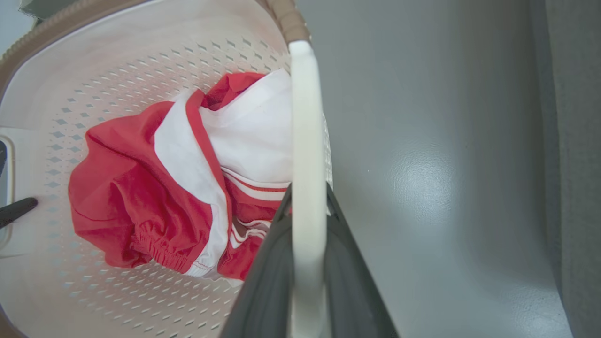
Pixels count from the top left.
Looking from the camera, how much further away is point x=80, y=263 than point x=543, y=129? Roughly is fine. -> approximately 3 cm
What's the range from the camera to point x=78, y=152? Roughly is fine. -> approximately 23 cm
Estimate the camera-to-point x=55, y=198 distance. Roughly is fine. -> approximately 22 cm
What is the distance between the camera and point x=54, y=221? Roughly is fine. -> approximately 22 cm
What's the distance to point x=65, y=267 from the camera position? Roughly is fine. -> approximately 21 cm
